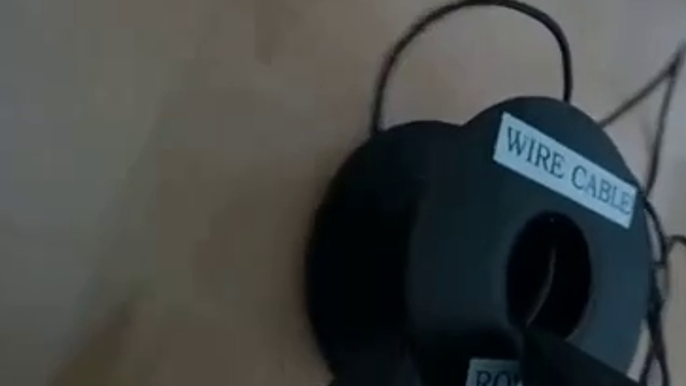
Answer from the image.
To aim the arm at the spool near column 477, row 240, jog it 0.1 centimetres to the right and 2.2 centimetres up.
